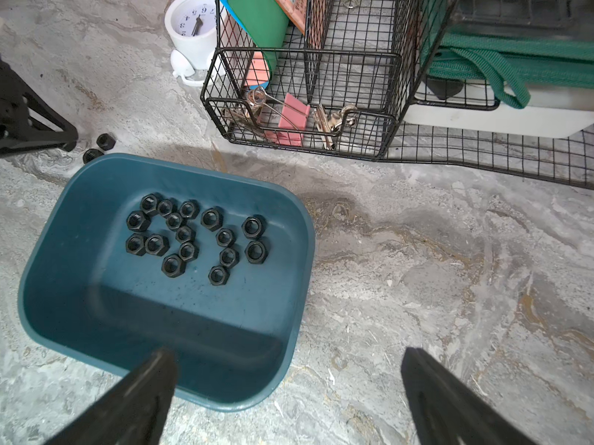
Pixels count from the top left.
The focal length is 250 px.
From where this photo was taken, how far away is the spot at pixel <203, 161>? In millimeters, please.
309 mm
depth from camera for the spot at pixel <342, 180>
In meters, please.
0.286 m
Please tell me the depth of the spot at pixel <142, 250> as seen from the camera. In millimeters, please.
271 mm
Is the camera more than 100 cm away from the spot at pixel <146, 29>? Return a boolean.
false
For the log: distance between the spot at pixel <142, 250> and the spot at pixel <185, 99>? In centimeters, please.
19.9 cm
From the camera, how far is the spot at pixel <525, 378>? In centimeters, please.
22.3 cm
